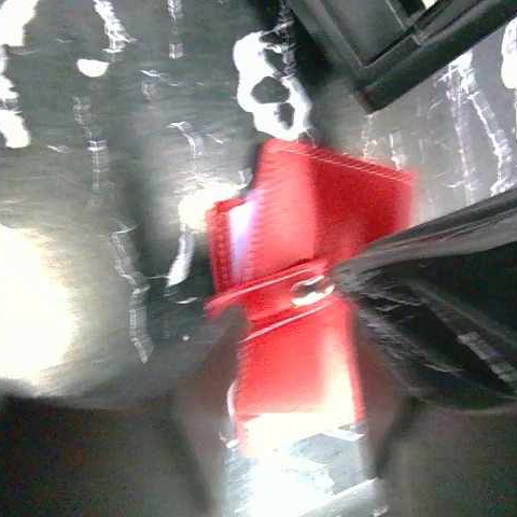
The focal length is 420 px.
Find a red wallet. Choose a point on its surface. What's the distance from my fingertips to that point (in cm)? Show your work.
Where the fingertips would meet: pixel (294, 317), depth ≈ 14.9 cm
Red wallet: pixel (318, 204), depth ≈ 15.7 cm
Ahead = object depth − fingertip depth = 15.7 − 14.9 = 0.8 cm
Right of the fingertips ≈ 0.9 cm
Down from the fingertips ≈ -4.1 cm
Straight-line distance = √(ahead² + right² + down²) = √(0.8² + 0.9² + (-4.1)²) = 4.3 cm
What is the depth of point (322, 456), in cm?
18.9
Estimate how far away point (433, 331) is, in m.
0.122
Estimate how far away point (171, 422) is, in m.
0.073
